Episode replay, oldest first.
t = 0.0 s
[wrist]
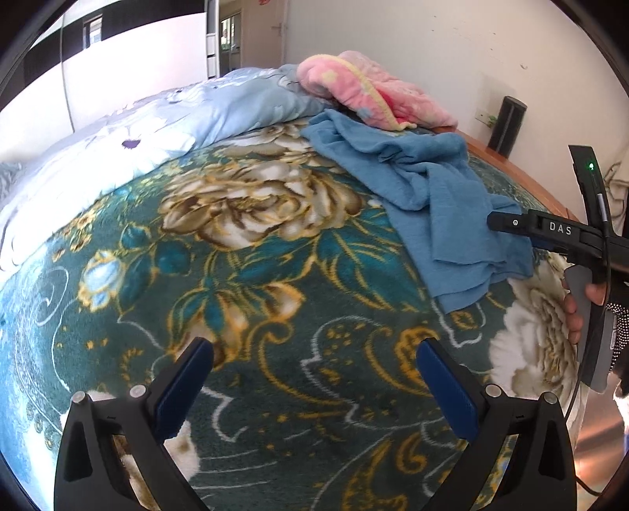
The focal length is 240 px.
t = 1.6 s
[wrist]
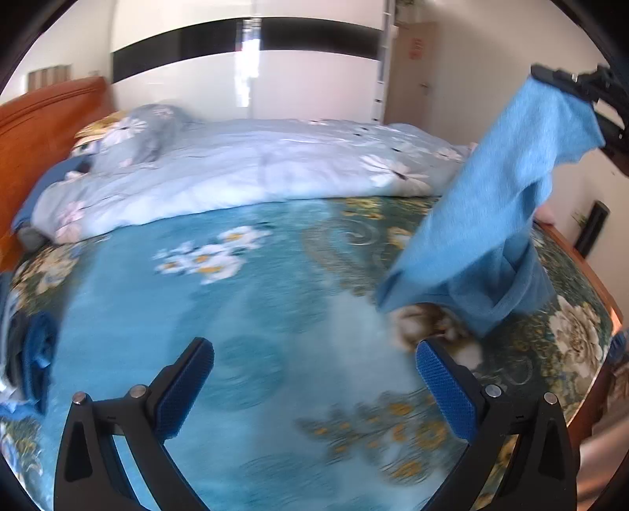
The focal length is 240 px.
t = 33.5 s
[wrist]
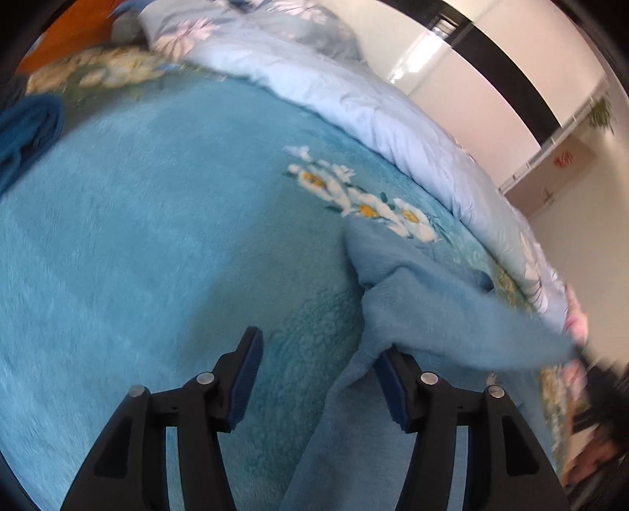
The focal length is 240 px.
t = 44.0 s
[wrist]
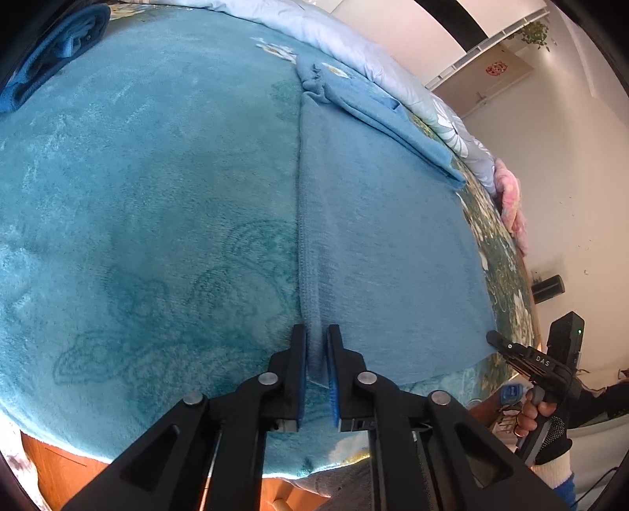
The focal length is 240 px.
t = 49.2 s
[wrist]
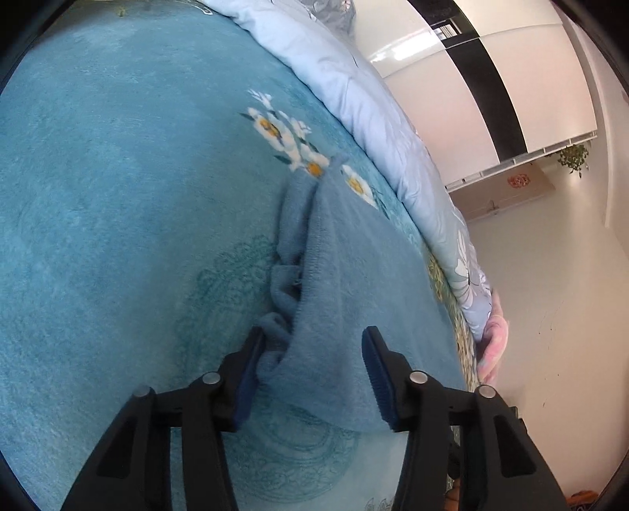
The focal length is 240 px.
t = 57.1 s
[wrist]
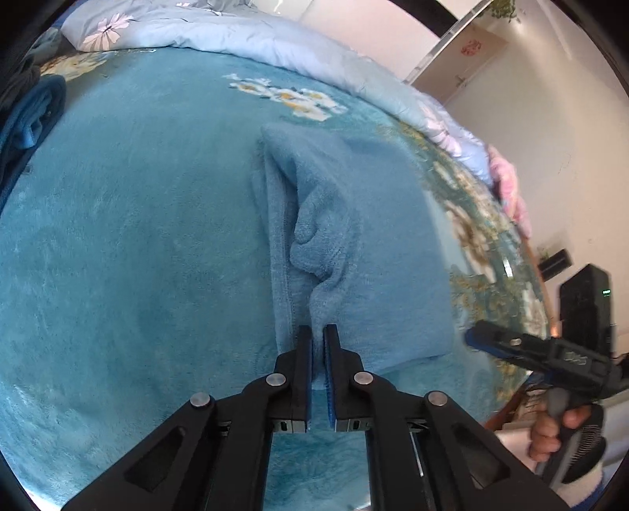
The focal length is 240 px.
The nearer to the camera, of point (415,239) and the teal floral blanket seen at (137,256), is the teal floral blanket seen at (137,256).
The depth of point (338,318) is 13 cm.
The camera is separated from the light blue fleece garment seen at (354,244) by 15 cm.
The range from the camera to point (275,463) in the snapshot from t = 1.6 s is 18 cm.
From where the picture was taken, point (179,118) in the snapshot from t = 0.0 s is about 30 cm away.
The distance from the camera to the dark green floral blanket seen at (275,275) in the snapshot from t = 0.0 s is 19 cm.
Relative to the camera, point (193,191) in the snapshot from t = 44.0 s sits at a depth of 12 cm.
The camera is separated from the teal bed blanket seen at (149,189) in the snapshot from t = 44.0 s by 10 cm.
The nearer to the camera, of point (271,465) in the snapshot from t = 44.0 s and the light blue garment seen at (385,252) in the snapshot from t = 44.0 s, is point (271,465) in the snapshot from t = 44.0 s.
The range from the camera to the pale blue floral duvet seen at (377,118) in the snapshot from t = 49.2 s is 33 cm.
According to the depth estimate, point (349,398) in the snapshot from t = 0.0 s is 13 cm from the camera.
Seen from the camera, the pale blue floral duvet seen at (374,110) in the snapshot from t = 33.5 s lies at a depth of 32 cm.
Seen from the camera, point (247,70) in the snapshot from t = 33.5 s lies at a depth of 28 cm.
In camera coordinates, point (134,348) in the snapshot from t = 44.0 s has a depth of 8 cm.
